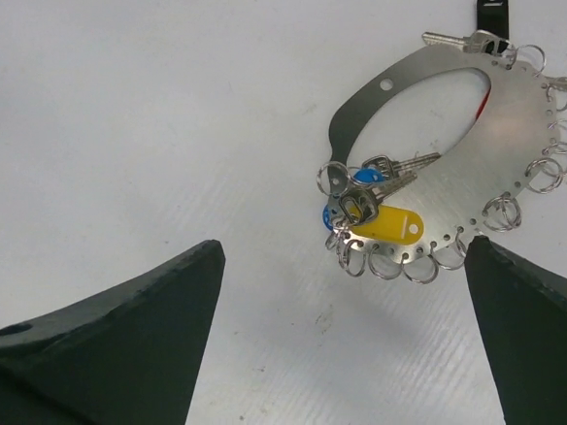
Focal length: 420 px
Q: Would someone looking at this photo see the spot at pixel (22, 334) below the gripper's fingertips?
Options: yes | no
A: yes
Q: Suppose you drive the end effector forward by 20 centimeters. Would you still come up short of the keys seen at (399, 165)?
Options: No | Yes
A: No
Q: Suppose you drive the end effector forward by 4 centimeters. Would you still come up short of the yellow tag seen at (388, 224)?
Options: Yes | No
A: Yes
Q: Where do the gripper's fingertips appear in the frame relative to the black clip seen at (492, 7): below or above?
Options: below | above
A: below
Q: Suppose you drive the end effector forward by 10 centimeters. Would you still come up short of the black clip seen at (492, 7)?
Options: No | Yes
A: Yes
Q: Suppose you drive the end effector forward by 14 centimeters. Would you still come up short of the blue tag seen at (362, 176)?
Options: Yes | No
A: No
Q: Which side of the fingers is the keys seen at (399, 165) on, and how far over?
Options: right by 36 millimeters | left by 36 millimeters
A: right by 36 millimeters
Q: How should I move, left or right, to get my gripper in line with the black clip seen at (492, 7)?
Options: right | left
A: right
